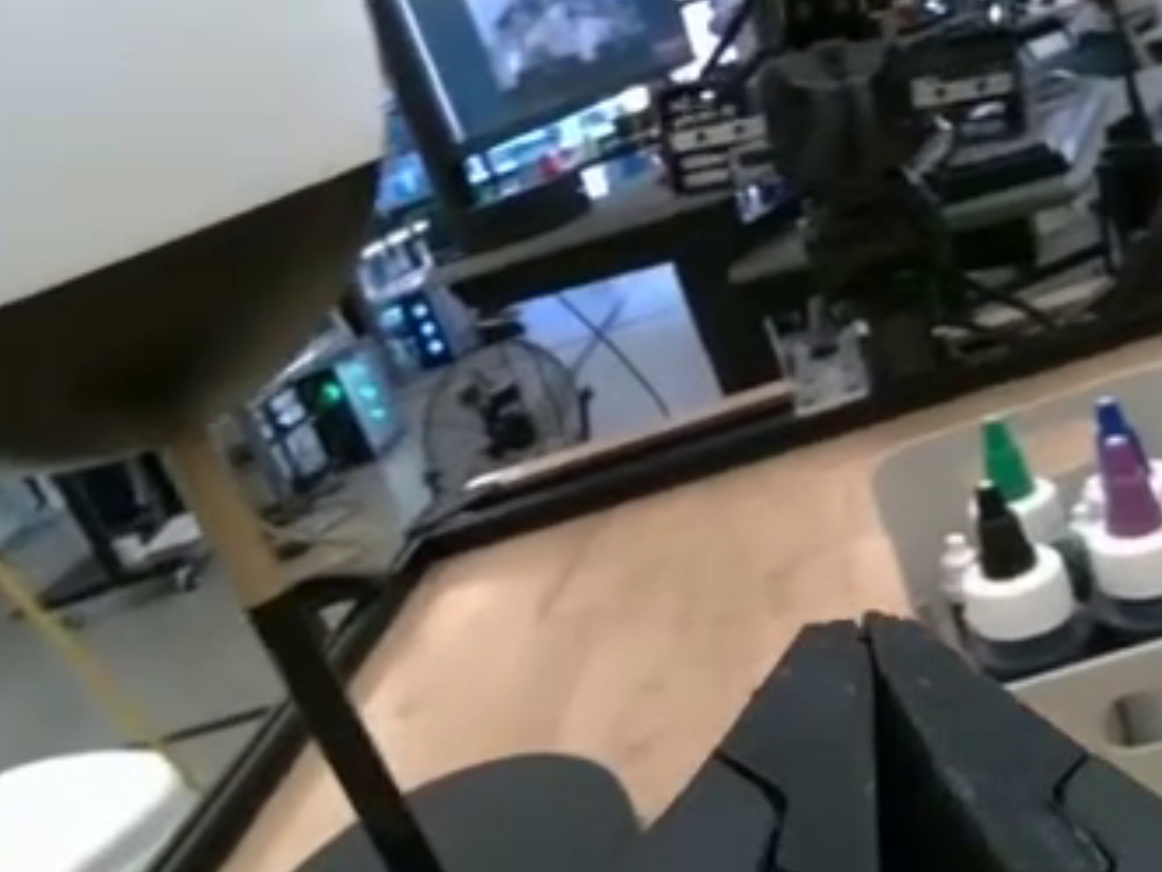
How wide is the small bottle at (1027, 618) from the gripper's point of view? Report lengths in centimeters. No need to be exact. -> 3 centimeters
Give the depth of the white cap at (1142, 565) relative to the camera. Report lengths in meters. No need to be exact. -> 0.29 meters
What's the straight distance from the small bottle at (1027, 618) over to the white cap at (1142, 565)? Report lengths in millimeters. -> 32 millimeters
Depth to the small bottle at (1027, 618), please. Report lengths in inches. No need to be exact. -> 12 inches
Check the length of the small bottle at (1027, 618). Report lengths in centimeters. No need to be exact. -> 4 centimeters
